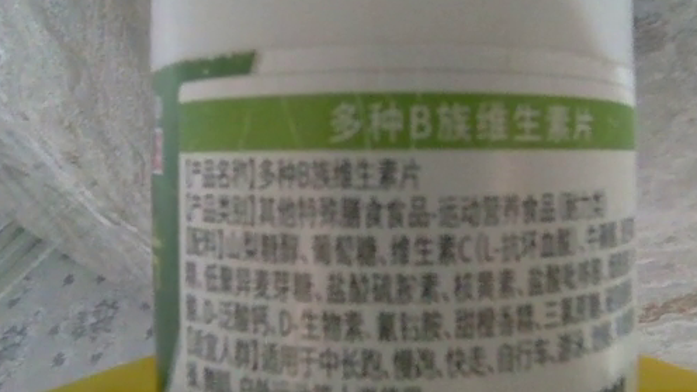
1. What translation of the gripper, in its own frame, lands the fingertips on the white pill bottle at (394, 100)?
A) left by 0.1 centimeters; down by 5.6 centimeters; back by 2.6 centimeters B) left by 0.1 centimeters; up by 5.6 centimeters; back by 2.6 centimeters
B
